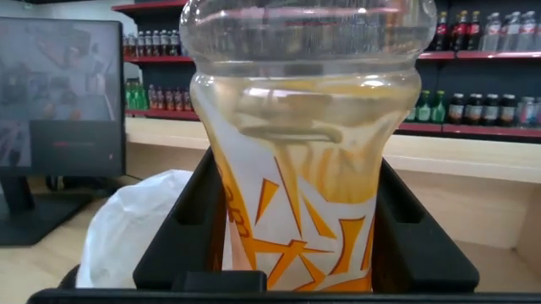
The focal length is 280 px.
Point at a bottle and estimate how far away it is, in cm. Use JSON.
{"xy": [457, 101], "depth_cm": 156.8}
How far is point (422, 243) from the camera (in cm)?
7.2
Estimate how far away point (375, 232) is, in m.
0.09
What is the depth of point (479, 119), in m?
1.54
